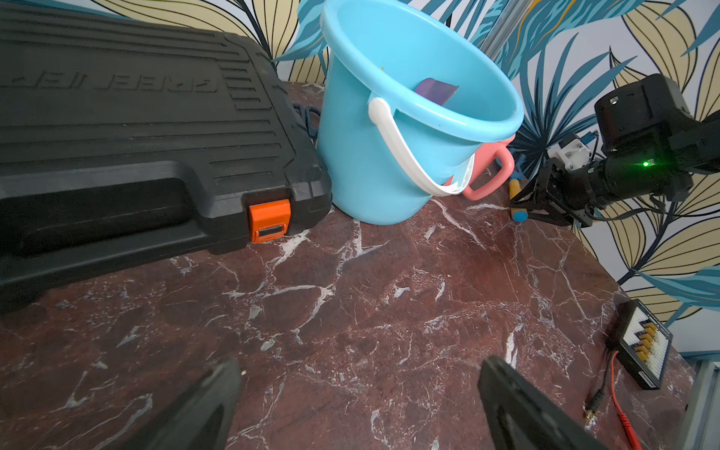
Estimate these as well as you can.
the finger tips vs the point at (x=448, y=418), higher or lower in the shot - Higher.
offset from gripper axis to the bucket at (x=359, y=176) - Left: 0.0 centimetres, up: 0.7 centimetres.
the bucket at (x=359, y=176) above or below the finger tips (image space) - Above.
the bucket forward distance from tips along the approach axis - 20.7 centimetres.
